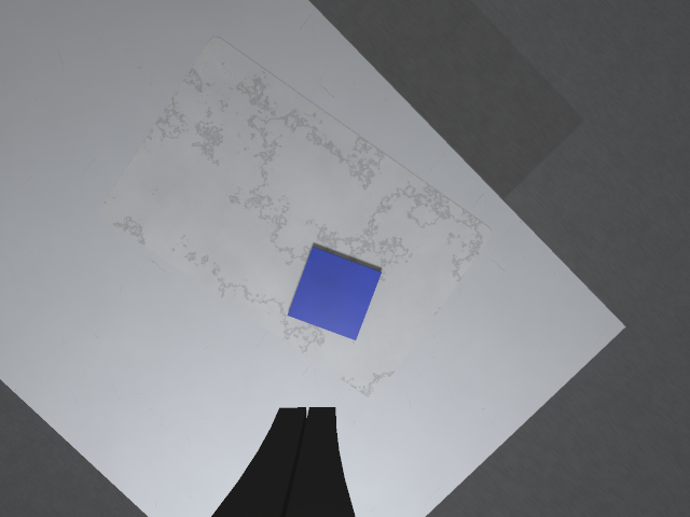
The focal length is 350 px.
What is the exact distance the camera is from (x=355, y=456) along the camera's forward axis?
36.5 centimetres

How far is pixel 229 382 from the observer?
36.1cm

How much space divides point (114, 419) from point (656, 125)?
1.75m

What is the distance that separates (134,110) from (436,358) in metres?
0.40

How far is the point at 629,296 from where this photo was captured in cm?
128.2

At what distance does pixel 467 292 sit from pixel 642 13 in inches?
61.49

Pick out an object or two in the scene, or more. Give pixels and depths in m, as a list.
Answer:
- tile (334,293): 0.349 m

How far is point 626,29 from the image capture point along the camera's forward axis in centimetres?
123.1

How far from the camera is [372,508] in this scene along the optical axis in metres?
0.37

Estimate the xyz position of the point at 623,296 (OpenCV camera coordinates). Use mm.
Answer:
(1032, 142, 1282)

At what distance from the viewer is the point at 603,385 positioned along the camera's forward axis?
1300 millimetres

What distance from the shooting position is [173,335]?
1.175ft

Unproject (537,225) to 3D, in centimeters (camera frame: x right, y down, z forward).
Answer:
(70.5, -12.0, 126.8)

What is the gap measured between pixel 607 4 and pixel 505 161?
0.65 metres

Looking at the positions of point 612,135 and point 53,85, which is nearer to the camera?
point 53,85

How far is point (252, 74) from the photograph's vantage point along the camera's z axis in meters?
0.34

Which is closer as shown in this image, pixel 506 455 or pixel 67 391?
pixel 67 391
